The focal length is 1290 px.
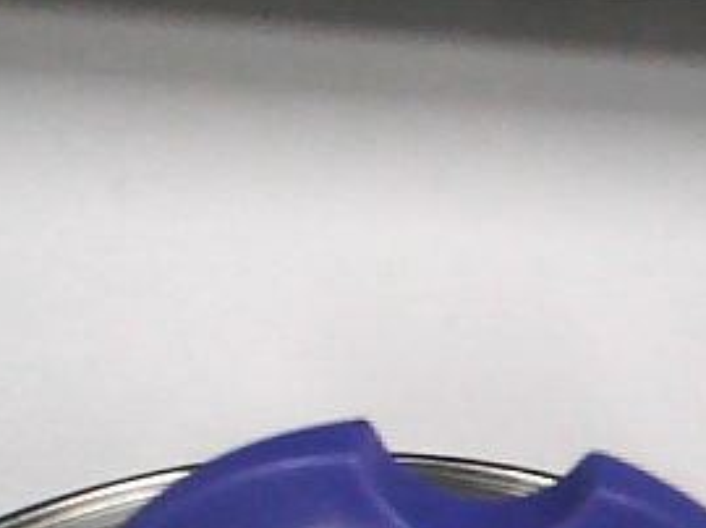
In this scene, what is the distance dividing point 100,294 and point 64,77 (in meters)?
0.064

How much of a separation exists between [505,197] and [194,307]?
0.098 meters

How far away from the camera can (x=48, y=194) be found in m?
0.365

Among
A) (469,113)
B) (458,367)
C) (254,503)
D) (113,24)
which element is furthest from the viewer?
(458,367)

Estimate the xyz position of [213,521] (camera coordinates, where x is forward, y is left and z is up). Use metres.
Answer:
(0.112, 0.012, -0.022)

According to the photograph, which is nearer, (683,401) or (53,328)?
(53,328)

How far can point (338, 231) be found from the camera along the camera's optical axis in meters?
0.383

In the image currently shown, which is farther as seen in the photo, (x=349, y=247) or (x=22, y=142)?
(x=349, y=247)

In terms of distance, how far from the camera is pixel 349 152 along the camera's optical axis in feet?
1.227

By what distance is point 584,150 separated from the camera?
1.263 ft

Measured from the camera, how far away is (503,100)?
0.375 m

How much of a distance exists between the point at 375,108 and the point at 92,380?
11.6 cm

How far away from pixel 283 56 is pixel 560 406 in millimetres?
147

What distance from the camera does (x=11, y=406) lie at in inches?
15.22

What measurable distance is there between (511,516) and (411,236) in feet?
0.885

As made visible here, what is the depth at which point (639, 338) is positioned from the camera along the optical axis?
41.1cm

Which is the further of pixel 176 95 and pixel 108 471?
pixel 108 471

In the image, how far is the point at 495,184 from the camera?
1.262ft

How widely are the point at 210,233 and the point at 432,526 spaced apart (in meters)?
0.267

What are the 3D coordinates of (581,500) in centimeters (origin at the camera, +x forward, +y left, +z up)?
(11.7, -2.1, -2.2)

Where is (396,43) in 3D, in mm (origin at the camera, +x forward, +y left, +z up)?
(364, -12, 62)

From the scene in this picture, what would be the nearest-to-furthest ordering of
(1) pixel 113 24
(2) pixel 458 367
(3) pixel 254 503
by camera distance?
(3) pixel 254 503, (1) pixel 113 24, (2) pixel 458 367

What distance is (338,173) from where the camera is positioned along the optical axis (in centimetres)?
37.6
